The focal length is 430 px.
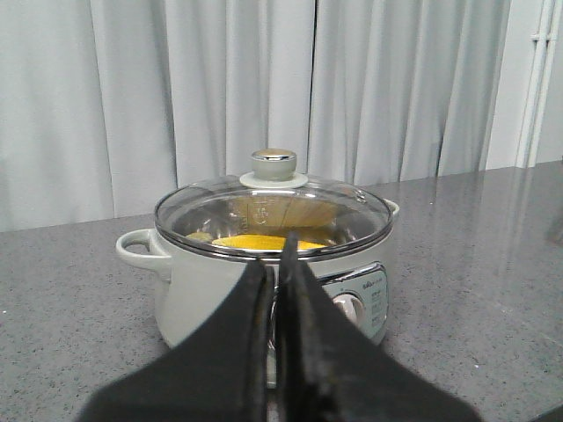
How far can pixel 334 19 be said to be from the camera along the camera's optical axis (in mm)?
872

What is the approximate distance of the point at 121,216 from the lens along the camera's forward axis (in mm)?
814

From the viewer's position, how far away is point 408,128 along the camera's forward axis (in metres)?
1.035

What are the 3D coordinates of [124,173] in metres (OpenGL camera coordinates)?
(-0.289, 0.033, -0.792)

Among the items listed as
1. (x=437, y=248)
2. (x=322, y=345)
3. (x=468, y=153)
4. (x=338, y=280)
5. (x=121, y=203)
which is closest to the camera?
(x=322, y=345)

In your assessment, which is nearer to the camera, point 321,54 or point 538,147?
point 321,54

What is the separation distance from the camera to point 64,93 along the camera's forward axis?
2.355ft

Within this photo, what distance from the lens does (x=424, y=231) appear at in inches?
29.70

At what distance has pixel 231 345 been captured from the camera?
7.3 cm

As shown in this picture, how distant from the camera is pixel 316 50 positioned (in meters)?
0.888

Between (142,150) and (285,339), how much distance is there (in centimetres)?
74.8

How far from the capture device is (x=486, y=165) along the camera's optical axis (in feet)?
3.911

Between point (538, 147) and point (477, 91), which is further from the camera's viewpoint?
point (538, 147)

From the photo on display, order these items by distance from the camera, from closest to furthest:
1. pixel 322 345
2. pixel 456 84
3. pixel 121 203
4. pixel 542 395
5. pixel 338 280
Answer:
pixel 322 345 → pixel 338 280 → pixel 542 395 → pixel 121 203 → pixel 456 84

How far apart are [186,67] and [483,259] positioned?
0.589 m

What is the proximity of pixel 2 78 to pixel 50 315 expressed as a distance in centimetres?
40.2

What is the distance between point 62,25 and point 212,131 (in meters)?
0.300

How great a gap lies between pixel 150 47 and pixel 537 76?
3.179 feet

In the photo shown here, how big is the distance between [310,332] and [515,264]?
2.148 ft

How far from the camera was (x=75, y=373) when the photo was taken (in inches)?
16.18

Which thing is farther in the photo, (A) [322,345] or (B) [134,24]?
(B) [134,24]

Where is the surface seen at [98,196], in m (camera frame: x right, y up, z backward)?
(-0.333, -0.009, -0.787)

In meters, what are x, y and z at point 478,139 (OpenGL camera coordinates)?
(0.521, 0.138, -1.151)
